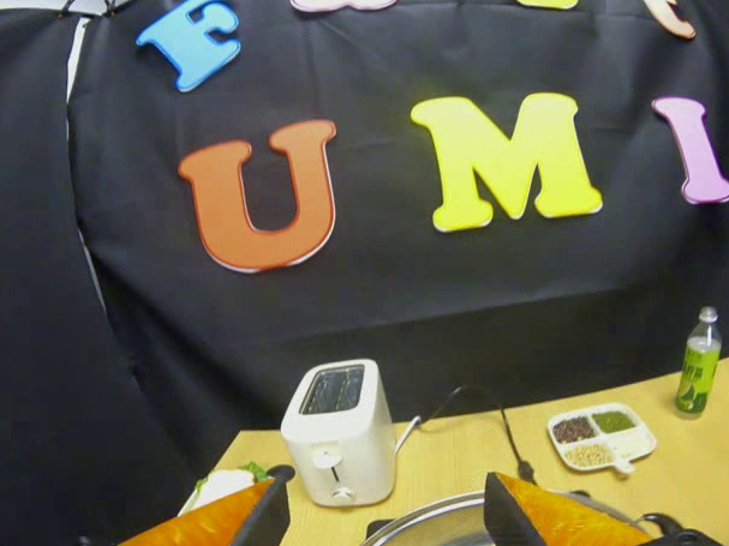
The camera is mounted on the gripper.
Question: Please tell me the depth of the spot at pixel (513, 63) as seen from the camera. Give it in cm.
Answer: 59.9 centimetres.

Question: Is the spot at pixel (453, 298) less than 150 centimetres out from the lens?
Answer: Yep.

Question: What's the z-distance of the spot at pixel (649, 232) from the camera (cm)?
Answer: 61.5 centimetres.

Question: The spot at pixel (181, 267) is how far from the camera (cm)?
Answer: 69.3 centimetres.

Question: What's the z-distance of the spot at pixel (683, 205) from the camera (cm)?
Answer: 57.7 centimetres.

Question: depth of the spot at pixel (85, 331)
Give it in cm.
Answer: 60.5 centimetres.

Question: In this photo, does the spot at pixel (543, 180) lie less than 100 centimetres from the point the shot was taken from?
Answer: Yep.

